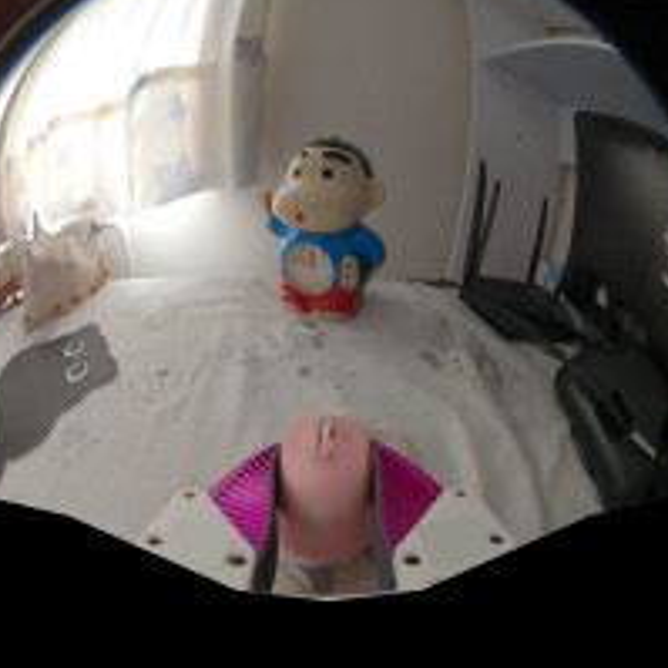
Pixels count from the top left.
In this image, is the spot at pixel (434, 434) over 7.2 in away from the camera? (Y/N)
Y.
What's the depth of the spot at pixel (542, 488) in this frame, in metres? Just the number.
0.181
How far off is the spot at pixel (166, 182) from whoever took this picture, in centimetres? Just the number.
47.6
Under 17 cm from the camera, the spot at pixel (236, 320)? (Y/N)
N.
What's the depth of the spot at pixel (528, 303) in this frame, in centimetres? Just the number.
39.8
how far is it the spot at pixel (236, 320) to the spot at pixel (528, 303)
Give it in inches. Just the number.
17.4
